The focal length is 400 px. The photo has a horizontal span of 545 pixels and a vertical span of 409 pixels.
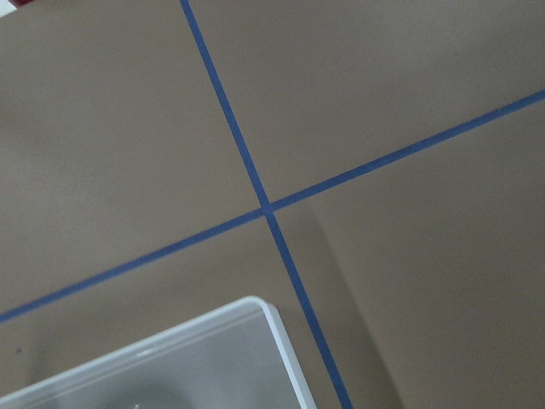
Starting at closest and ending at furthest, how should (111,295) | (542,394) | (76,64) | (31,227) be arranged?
(542,394), (111,295), (31,227), (76,64)

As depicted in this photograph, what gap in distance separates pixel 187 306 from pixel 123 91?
0.895ft

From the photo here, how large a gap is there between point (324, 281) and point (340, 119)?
178mm

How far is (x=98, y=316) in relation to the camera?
1.430 feet

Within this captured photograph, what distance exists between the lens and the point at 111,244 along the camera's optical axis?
45.1 cm

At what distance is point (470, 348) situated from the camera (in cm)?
37.8

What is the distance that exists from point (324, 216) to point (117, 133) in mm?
267

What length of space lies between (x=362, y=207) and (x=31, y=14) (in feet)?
1.670

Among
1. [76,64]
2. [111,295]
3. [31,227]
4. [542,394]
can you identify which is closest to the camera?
[542,394]

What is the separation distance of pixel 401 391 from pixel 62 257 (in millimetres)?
392

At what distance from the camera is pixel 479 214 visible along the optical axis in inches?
15.77

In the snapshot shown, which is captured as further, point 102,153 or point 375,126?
point 102,153

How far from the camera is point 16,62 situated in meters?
0.520

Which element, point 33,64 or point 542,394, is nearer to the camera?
point 542,394

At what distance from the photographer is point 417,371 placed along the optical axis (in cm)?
38.0

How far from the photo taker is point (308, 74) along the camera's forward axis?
0.457 metres

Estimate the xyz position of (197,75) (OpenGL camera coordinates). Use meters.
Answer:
(-0.090, 0.158, -0.477)

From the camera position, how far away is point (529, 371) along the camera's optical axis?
14.45 inches

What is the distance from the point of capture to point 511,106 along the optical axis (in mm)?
416

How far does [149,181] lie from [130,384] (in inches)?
8.66

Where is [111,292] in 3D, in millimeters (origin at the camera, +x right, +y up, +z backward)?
(-178, -95, -439)

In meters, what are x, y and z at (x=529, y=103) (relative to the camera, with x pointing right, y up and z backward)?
(0.269, 0.109, -0.414)

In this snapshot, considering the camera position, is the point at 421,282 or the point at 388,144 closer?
the point at 421,282
